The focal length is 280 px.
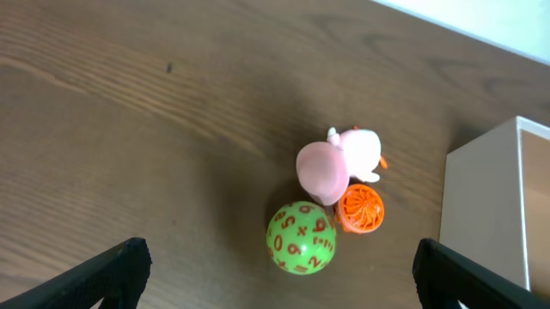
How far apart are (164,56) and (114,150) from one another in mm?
142

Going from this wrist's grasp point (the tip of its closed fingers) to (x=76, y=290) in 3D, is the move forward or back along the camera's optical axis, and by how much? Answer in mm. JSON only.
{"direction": "back", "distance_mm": 30}

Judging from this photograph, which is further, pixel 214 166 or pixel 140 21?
pixel 140 21

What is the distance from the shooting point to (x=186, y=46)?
0.378 meters

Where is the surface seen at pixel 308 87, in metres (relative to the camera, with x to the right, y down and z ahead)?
(0.043, -0.093, 0.384)

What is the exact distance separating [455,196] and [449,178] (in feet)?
0.104

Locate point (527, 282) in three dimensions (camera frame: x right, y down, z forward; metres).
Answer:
(0.196, 0.100, 0.216)

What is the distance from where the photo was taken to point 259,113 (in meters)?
0.355

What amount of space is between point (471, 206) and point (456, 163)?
0.225ft

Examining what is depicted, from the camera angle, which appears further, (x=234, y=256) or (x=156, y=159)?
(x=156, y=159)

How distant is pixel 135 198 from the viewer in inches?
11.39

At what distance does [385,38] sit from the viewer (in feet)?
1.472

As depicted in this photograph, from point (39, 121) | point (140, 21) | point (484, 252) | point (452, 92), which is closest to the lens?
point (484, 252)

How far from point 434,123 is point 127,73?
418 millimetres

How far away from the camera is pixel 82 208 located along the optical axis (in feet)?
0.909

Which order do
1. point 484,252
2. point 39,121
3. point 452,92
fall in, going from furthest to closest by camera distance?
point 452,92, point 39,121, point 484,252

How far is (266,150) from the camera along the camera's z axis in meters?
0.336

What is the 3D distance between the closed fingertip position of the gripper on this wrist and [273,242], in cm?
15.9

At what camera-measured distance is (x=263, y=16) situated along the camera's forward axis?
0.424 meters

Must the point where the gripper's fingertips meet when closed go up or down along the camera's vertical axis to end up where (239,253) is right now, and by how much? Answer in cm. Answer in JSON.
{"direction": "down", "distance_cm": 6.7}

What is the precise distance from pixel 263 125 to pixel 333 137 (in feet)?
0.287

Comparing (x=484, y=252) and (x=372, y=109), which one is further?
(x=372, y=109)

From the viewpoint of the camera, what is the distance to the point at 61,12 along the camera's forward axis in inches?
14.43

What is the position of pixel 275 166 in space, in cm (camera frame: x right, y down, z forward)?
(-0.1, 1.4, 32.9)

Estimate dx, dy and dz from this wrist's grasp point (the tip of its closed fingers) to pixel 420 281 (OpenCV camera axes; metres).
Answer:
(0.051, 0.010, 0.000)

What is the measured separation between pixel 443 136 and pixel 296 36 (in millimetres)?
258

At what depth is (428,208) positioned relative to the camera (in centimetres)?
34.1
